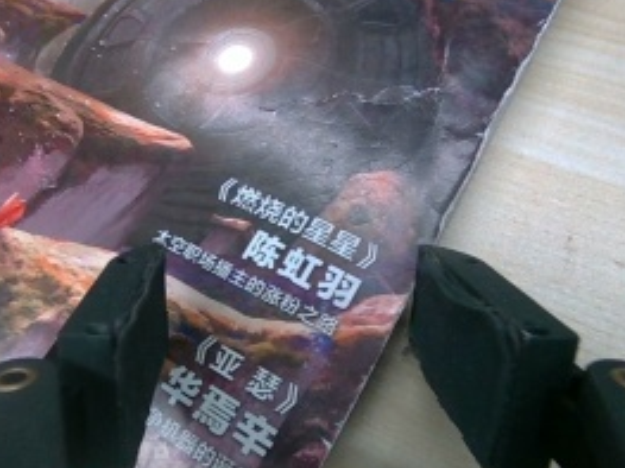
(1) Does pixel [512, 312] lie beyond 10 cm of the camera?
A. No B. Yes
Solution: A. No
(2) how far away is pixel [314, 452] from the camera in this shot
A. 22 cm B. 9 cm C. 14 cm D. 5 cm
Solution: B. 9 cm
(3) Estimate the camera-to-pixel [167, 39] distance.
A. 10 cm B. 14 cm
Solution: B. 14 cm
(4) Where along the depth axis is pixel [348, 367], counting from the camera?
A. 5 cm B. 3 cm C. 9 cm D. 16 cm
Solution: C. 9 cm
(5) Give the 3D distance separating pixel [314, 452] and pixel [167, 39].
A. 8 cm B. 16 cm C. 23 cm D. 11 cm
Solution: D. 11 cm
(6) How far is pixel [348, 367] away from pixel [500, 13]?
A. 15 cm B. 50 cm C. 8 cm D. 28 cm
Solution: C. 8 cm
